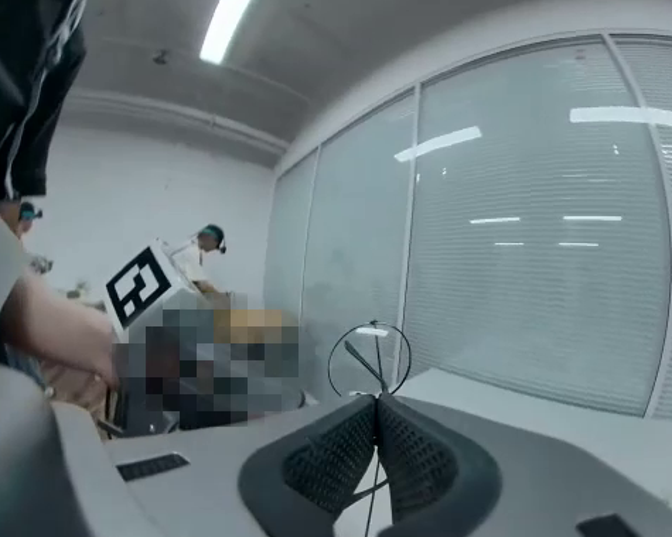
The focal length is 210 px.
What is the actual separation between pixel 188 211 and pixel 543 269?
134.14 inches

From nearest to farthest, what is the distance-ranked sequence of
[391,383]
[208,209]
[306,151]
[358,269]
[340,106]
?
[391,383] < [358,269] < [340,106] < [306,151] < [208,209]

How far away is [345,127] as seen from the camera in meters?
1.787

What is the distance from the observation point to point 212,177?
2710 mm

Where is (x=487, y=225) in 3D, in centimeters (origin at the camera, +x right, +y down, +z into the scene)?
(64.0, -20.0, 77.7)

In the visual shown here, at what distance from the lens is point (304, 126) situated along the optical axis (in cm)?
257.9

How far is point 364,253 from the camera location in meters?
1.401

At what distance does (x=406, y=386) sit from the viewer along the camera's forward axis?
27.89 inches

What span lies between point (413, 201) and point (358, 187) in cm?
54.0

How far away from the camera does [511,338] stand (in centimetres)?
63.7

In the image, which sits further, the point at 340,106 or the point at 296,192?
the point at 296,192

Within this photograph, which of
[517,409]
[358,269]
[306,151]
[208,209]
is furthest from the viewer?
[208,209]

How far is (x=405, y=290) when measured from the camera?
1097 mm

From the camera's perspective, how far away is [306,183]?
7.409 feet

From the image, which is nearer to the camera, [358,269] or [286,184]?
[358,269]

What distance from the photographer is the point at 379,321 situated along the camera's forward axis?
1.224m

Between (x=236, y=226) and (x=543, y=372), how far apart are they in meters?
3.285

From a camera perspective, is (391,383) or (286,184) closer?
(391,383)

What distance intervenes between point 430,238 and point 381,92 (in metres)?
1.361

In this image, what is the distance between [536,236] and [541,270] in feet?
0.444

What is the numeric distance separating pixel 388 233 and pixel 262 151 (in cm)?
276.8

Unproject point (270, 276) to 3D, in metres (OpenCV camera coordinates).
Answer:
(-0.840, 0.094, 2.774)

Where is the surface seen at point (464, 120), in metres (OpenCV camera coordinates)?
(0.637, -0.803, 0.893)
